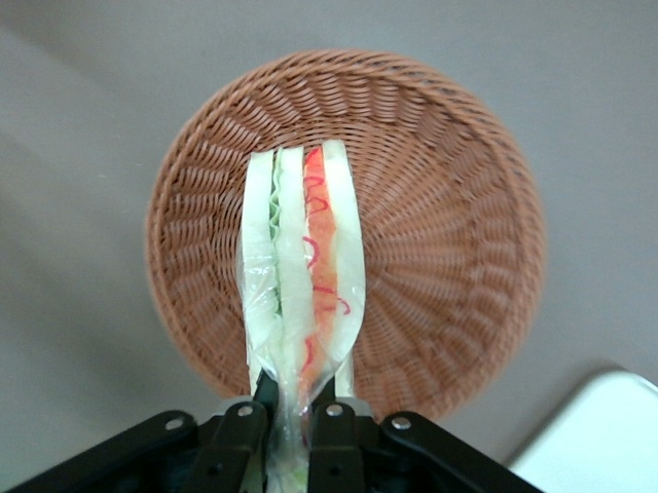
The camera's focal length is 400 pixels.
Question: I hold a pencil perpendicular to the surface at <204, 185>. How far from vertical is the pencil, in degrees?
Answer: 64°

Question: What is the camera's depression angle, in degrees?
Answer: 79°

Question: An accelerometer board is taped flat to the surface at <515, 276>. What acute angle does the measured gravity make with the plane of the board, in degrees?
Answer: 28°

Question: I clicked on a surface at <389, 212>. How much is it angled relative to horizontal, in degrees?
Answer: 2°

